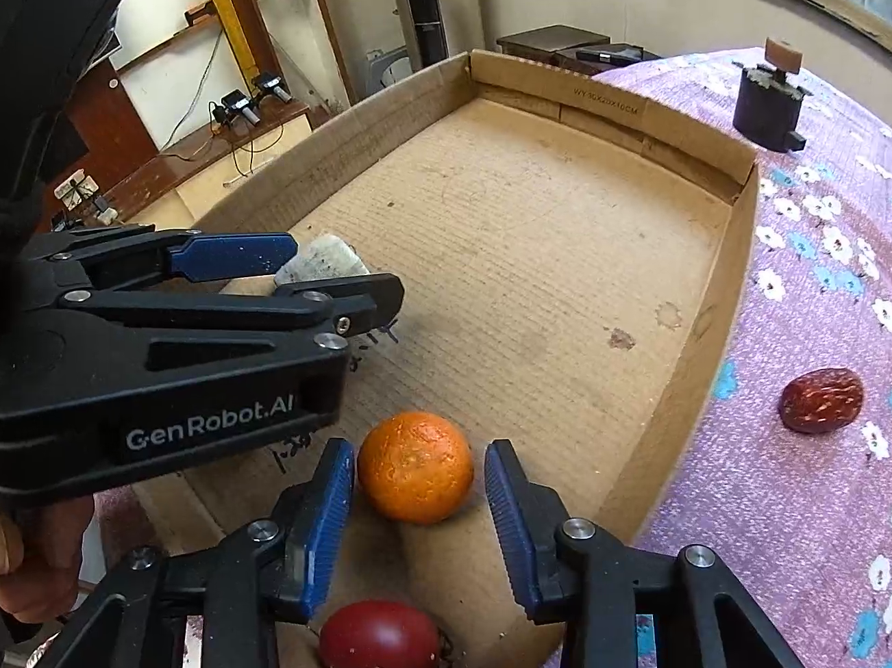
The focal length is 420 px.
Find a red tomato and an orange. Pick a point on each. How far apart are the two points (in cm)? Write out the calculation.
Red tomato: pixel (379, 647), depth ≈ 8.6 cm
Orange: pixel (414, 468), depth ≈ 11.2 cm
Gap across the image ≈ 4.4 cm
Depth gap = 11.2 - 8.6 = 2.6 cm
Distance = sqrt(gap across the image^2 + depth gap^2) = sqrt(4.4^2 + 2.6^2) = 5.1 cm
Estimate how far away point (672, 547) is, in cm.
10.9
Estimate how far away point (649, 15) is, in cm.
93.1
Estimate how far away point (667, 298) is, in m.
0.161
